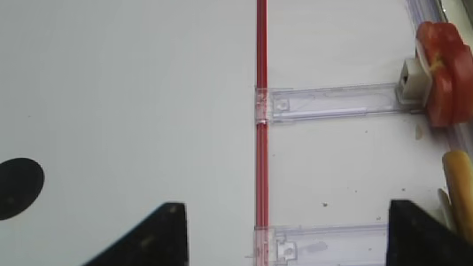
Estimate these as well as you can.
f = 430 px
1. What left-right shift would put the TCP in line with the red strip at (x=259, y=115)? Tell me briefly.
It comes to 2.2 centimetres to the left.
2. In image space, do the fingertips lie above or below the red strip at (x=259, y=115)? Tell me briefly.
The fingertips appear below the red strip at (x=259, y=115) in the photo.
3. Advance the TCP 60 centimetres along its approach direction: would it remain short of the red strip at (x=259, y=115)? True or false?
false
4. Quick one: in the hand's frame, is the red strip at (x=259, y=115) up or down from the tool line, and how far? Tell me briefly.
Go 6.5 centimetres down.
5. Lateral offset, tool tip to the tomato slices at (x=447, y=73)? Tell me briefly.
Just about 12.8 centimetres to the right.
